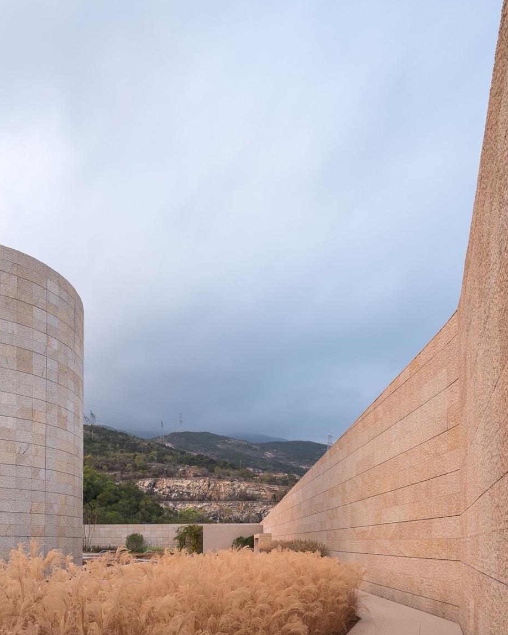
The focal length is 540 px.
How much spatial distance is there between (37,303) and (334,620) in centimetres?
1424

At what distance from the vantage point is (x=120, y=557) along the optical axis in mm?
5140

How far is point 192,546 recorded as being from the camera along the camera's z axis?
28.5m

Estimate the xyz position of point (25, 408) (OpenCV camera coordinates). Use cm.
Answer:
(-712, 285, 1631)

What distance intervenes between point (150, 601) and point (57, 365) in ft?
51.0

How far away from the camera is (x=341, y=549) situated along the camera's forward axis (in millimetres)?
15325

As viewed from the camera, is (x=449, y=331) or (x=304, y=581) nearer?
(x=304, y=581)

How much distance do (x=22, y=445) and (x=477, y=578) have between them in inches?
570

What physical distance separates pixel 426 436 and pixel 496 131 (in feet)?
18.7

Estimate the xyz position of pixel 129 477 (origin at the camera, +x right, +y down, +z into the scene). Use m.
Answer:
(-14.72, 18.95, 61.47)

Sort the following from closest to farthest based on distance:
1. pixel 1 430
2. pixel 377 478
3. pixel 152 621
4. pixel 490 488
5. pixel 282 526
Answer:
pixel 152 621 → pixel 490 488 → pixel 377 478 → pixel 1 430 → pixel 282 526

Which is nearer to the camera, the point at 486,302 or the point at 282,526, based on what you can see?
the point at 486,302

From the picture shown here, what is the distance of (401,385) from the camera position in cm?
1080

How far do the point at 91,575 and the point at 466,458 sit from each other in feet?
14.5

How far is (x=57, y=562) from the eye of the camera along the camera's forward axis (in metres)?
4.81

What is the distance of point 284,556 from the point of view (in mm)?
8257

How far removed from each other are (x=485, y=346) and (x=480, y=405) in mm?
690

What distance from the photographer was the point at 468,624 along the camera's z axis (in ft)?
19.1

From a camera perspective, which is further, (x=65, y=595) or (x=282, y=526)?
(x=282, y=526)

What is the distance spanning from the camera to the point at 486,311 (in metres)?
4.65

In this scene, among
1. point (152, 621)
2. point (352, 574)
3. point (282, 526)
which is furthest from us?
point (282, 526)

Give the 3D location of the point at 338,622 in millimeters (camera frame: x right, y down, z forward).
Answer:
(1070, 3889, 6540)

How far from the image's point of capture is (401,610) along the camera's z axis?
8.73 meters
